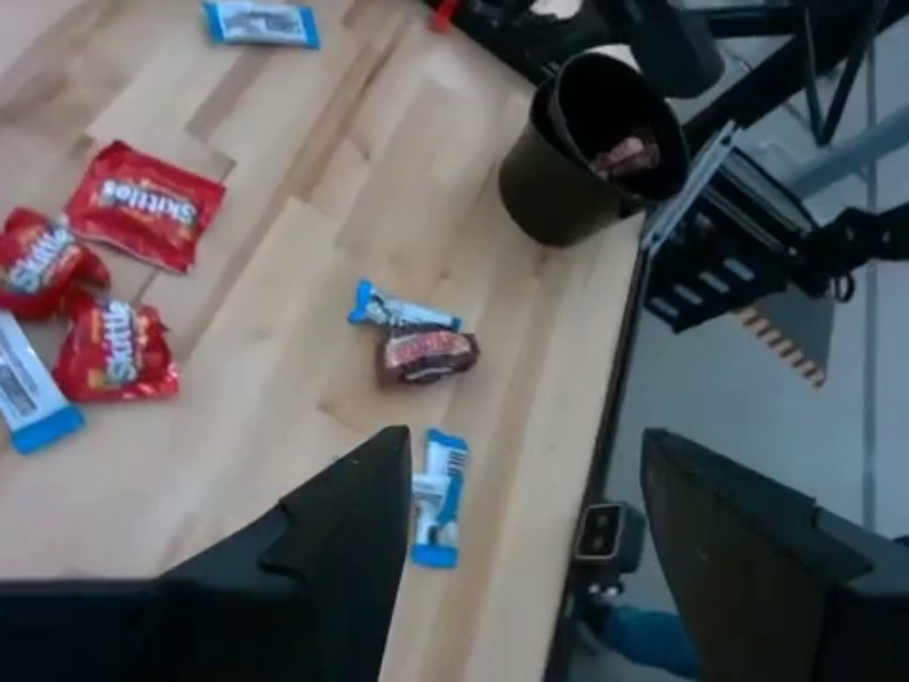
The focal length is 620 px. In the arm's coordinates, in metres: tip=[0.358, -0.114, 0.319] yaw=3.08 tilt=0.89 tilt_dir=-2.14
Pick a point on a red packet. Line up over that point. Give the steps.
Red packet: pixel (141, 207)
Going straight down, the gripper lands at: (213, 560)
Error right in the image ≈ -0.080 m
Error up in the image ≈ 0.215 m
Image right, in the arm's axes = (cos(yaw), sin(yaw)) = (cos(3.08), sin(3.08)) = (-0.998, 0.062)
Image up, in the arm's axes = (-sin(yaw), cos(yaw)) = (-0.062, -0.998)
Move = error right × image right + error up × image up = -0.080 × (-0.998, 0.062) + 0.215 × (-0.062, -0.998) = (0.067, -0.220) m
New position = tip + move = (0.358, -0.114) + (0.067, -0.220) = (0.425, -0.334) m
Distance to move = √(0.067² + (-0.220)²) = 0.230 m
Lined up to begin with (within 0.02 m)? 0.230 ≥ 0.02, so no
